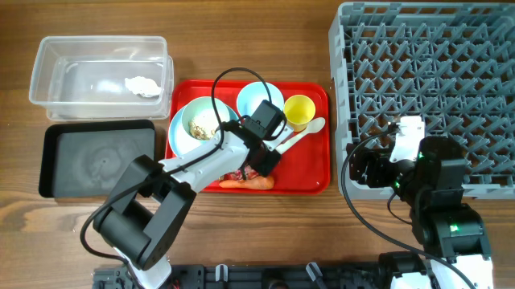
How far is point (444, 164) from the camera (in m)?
0.500
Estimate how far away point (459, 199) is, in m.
0.530
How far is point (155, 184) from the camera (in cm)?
49.0
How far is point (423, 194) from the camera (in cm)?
55.8
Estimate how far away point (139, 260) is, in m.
0.462
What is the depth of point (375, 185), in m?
0.651
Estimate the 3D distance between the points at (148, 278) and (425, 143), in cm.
48.6
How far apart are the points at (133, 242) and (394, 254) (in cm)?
50.1
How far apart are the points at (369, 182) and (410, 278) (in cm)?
19.2
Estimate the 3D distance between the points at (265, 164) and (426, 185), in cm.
35.3
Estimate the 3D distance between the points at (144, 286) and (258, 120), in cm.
35.9
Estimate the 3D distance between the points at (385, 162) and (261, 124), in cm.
23.3
